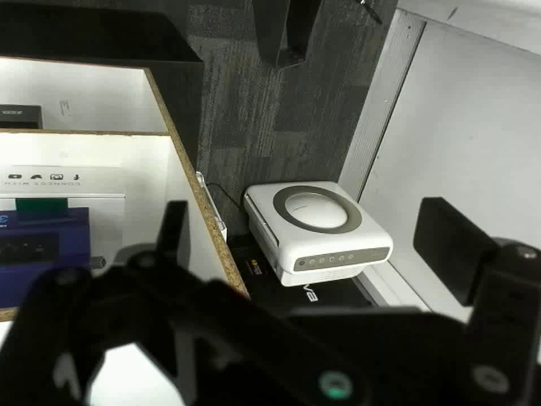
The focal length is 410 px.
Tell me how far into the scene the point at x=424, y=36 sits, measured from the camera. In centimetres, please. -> 117.0 cm
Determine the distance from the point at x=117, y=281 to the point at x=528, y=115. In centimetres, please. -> 103.4 cm
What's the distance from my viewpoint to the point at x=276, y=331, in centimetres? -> 7.9 cm
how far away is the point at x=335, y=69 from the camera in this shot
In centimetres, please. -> 125.7 cm
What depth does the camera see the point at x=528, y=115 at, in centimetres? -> 92.8 cm
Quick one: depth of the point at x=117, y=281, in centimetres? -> 10.5 cm
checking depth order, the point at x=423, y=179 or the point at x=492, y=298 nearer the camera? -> the point at x=492, y=298
